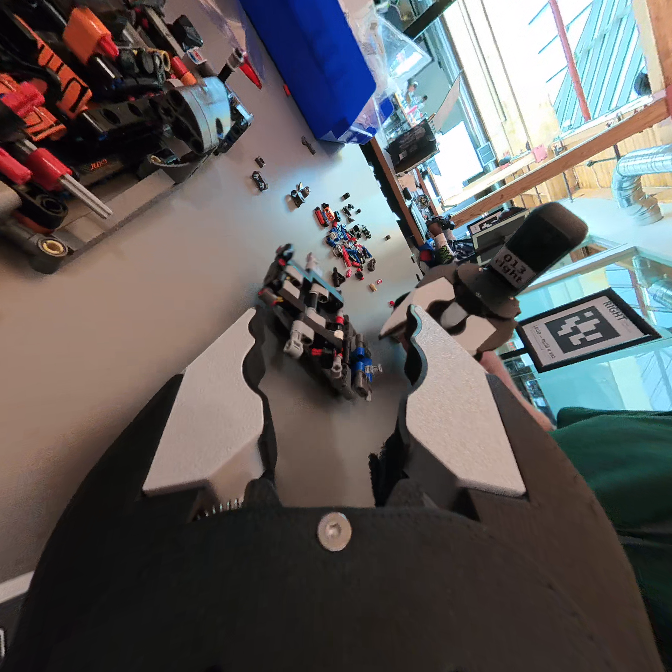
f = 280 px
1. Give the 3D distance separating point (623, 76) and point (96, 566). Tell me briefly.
Approximately 6021 millimeters.
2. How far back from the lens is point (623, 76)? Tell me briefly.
I'd say 3536 millimeters.
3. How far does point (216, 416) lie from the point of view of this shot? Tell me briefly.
Somewhere near 75 millimeters.
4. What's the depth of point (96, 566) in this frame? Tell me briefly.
The camera is 48 millimeters from point (96, 566).
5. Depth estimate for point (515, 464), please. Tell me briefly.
I'd say 64 millimeters.
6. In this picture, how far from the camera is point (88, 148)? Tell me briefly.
Depth: 118 millimeters.
